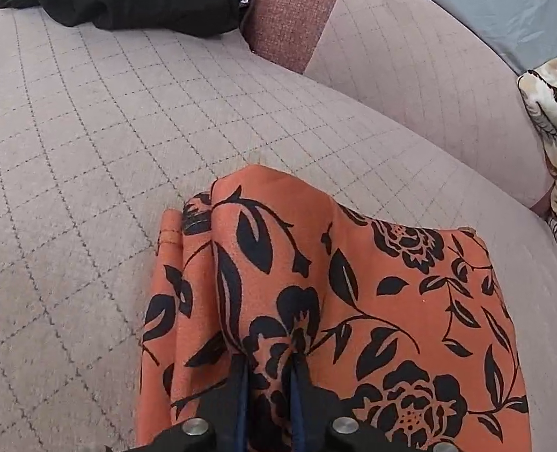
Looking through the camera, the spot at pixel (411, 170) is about 389 millimetres away.
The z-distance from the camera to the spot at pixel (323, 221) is 163 millimetres.
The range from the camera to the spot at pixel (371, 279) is 175 millimetres.
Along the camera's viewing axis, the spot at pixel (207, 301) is 129 millimetres out.
